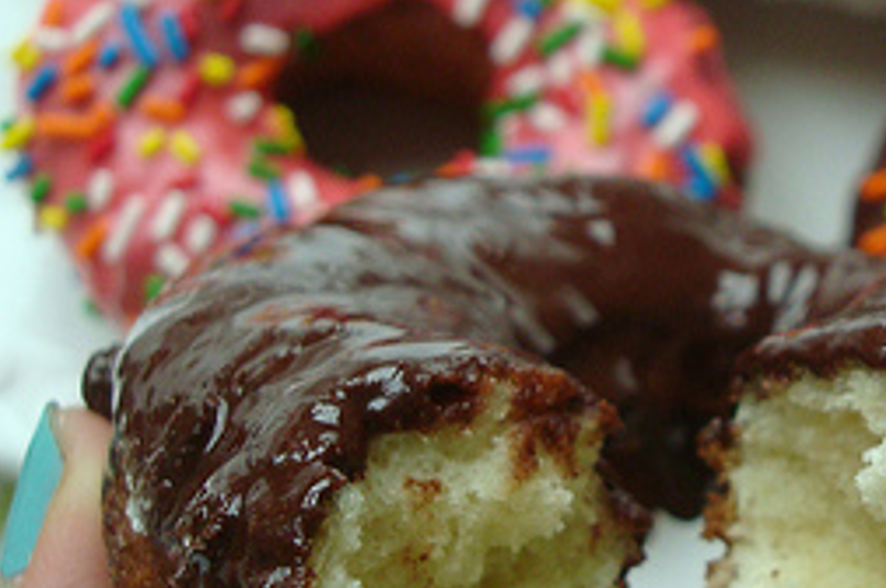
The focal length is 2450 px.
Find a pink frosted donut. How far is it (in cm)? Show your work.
Location: (341, 26)
Edges: (19, 89), (691, 5)
Apparent size = √((691 - 19)² + (89 - 5)²) = 677 px
Real size ≈ 7.1 cm
Depth = focal length · real size / apparent size = 2450 · 7.1 / 677 = 25.7 cm
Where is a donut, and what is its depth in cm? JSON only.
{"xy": [831, 428], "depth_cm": 16.9}
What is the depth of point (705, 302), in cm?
19.6
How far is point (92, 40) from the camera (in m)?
0.25
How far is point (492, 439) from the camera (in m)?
0.16
